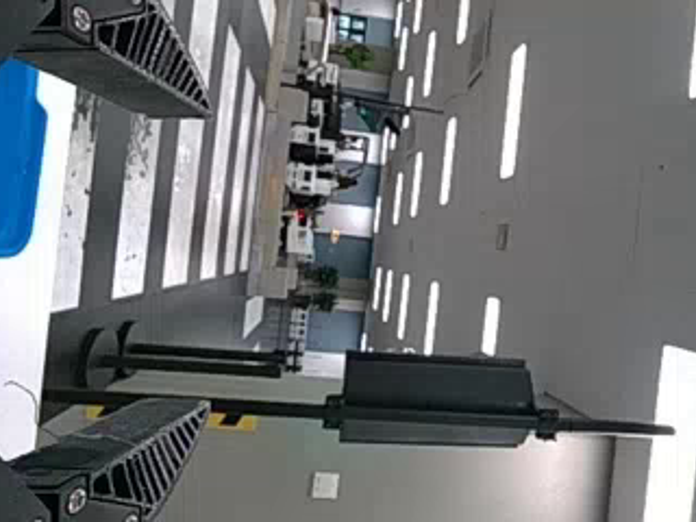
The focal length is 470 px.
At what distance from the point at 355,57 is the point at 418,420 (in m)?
9.198

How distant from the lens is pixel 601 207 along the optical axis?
273.0 cm

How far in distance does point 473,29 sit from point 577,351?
460.6 centimetres

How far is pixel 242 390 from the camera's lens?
2401mm

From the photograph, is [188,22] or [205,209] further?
[205,209]

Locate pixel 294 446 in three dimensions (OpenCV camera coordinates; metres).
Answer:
(-0.252, 0.894, 2.285)

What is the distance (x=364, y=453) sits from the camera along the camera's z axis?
7.563 feet

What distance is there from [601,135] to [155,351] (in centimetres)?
289.9

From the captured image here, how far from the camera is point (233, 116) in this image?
453.5 centimetres

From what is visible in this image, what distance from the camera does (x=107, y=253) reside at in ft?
7.623

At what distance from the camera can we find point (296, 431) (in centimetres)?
228.8

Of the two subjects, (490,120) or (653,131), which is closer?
(653,131)

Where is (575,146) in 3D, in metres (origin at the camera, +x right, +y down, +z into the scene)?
(1.557, -0.784, 3.103)

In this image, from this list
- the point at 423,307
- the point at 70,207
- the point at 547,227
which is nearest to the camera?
the point at 70,207

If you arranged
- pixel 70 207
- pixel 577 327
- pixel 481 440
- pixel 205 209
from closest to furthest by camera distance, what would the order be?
pixel 481 440 → pixel 70 207 → pixel 577 327 → pixel 205 209

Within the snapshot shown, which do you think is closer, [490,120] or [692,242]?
[692,242]

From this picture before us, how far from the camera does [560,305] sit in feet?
10.200

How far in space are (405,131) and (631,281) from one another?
7502 mm

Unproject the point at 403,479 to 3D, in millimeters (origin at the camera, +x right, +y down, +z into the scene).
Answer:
(276, 1083, 2312)

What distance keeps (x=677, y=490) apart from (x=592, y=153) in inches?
76.27

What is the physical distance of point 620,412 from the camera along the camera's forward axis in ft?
7.826

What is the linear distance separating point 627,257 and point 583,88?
4.278 feet

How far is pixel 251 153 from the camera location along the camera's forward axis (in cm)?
549.4
